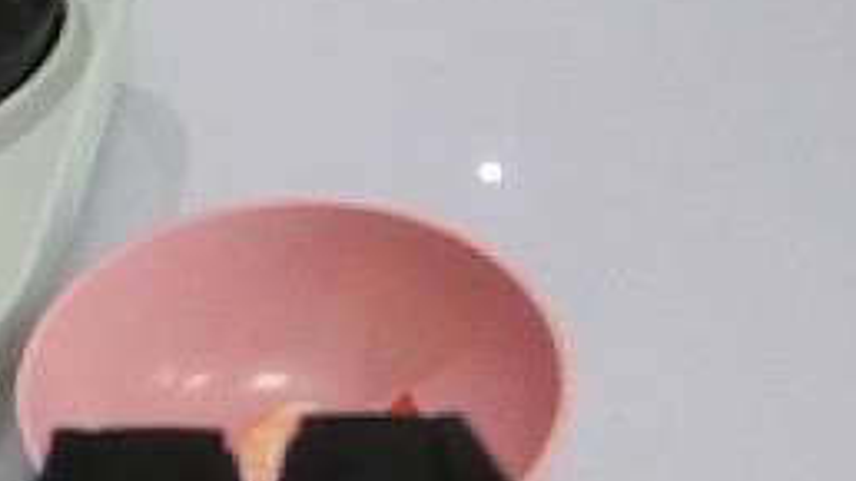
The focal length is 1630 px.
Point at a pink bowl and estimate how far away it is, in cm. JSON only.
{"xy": [243, 310], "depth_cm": 44.0}
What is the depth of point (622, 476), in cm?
43.3
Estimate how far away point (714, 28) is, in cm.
62.0
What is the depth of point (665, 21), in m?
0.627
